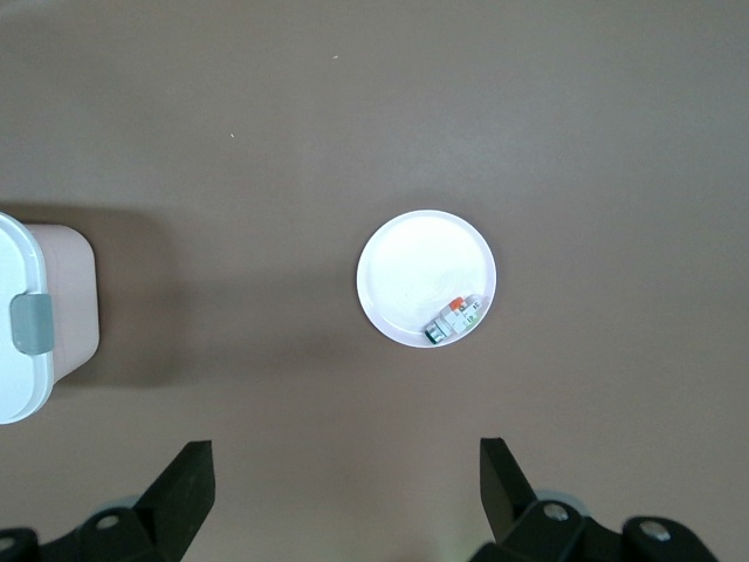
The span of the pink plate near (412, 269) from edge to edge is 187mm.
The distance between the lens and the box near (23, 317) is 473mm.
